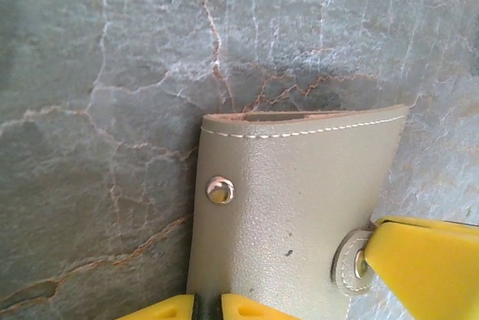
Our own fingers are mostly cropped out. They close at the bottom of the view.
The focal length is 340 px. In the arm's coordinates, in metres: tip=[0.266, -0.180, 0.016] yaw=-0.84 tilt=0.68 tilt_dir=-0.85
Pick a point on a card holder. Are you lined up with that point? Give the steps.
Card holder: pixel (291, 194)
Spot straight below the gripper: (206, 310)
Error right in the picture ≈ 0.022 m
Error up in the picture ≈ 0.033 m
Picture right, in the arm's axes = (cos(yaw), sin(yaw)) = (cos(-0.84), sin(-0.84)) = (0.667, -0.745)
Picture up, in the arm's axes = (-sin(yaw), cos(yaw)) = (0.745, 0.667)
Move = error right × picture right + error up × picture up = 0.022 × (0.667, -0.745) + 0.033 × (0.745, 0.667) = (0.039, 0.006) m
New position = tip + move = (0.266, -0.180) + (0.039, 0.006) = (0.305, -0.174) m
Distance to move = √(0.039² + 0.006²) = 0.039 m
Lined up (within 0.02 m)? 0.039 ≥ 0.02, so no
